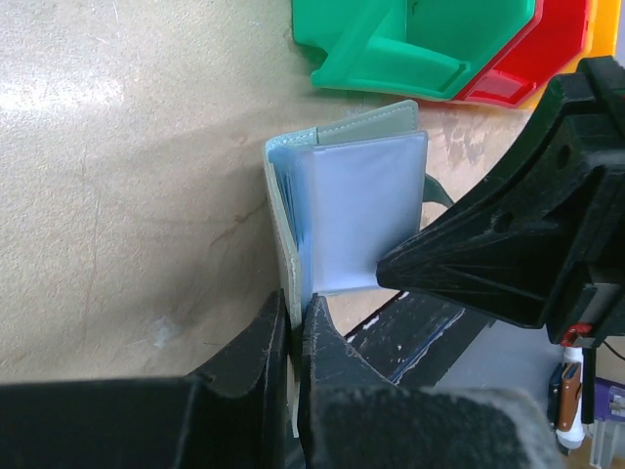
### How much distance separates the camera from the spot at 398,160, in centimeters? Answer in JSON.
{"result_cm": 17.5}

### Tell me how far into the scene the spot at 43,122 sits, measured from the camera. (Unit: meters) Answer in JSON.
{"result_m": 0.127}

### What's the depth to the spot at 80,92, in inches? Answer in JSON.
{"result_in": 5.3}

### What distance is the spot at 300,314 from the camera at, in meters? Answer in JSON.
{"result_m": 0.122}

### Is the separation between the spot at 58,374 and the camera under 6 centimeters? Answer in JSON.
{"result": false}

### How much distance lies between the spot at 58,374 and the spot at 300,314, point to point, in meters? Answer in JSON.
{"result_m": 0.098}

